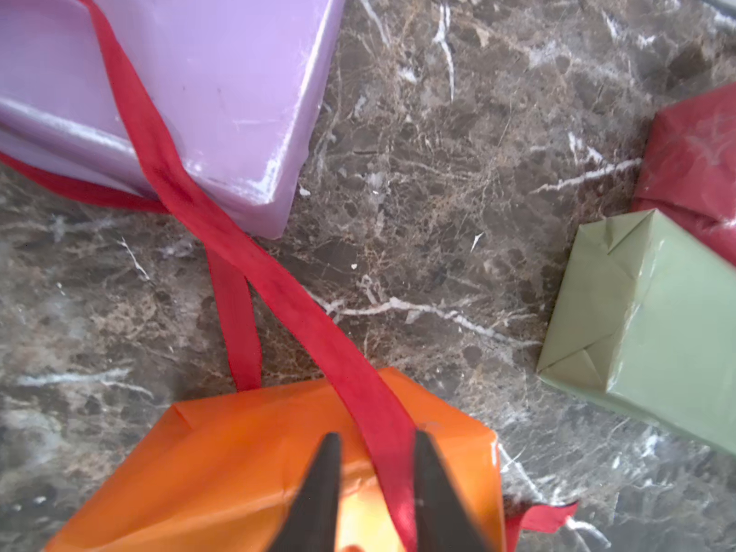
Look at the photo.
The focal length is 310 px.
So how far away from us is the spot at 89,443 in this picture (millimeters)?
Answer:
Estimated at 170 millimeters.
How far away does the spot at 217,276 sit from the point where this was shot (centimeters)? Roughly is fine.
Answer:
The camera is 19 centimeters from the spot at 217,276.
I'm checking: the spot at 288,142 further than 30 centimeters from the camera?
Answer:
No
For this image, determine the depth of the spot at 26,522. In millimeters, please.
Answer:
Around 161 millimeters.
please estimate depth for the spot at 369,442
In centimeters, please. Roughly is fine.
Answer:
10 centimeters from the camera.
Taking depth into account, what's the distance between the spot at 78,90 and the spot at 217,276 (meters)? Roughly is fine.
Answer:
It's about 0.10 meters.
